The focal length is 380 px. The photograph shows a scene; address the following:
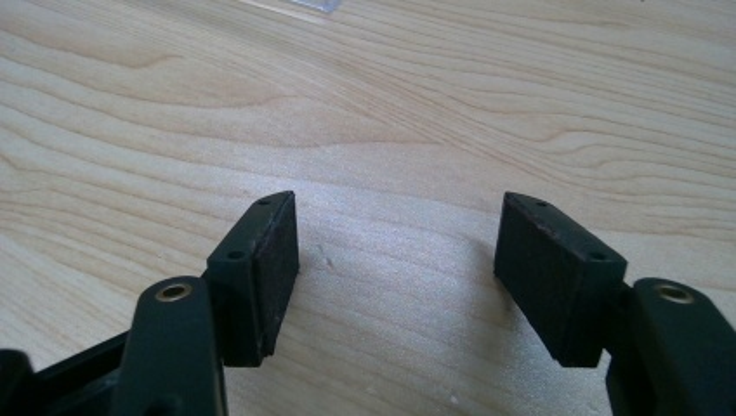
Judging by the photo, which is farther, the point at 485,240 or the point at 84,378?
the point at 485,240

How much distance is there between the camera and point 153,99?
0.14 meters

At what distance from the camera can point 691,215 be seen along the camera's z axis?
4.64 inches

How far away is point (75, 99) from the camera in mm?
139

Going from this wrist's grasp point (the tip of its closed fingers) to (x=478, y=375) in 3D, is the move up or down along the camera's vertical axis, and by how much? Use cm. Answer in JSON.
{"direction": "down", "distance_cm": 3.6}

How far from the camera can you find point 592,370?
0.305ft

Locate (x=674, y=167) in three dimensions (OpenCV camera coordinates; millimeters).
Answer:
(104, -14, 127)

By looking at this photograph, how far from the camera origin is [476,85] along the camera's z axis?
0.14 m

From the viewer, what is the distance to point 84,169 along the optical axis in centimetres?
12.4

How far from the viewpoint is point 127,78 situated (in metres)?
0.14

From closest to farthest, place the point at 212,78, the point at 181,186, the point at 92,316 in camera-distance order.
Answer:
the point at 92,316 → the point at 181,186 → the point at 212,78

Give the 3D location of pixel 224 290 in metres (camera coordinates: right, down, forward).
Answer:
(-0.025, 0.015, 0.066)

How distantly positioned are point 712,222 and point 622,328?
0.275 feet

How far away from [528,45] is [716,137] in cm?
7.4

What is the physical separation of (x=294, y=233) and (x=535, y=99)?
0.10m

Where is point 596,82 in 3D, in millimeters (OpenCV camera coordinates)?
(89, -49, 146)

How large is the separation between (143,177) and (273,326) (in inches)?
3.13

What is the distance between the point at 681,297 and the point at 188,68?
0.16 meters

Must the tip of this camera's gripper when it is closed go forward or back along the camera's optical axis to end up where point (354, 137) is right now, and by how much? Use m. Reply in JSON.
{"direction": "forward", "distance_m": 0.019}

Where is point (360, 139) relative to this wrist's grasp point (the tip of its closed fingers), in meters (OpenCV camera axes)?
(-0.011, -0.030, 0.018)

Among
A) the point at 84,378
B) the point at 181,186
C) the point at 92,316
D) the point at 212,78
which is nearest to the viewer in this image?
the point at 84,378

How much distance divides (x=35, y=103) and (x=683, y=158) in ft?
0.76

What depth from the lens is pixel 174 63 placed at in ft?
0.49

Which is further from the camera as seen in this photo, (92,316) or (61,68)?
(61,68)

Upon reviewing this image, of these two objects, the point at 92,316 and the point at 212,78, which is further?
the point at 212,78

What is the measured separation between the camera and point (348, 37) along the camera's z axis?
0.513ft

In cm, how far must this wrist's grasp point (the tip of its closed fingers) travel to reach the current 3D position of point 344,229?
1.6
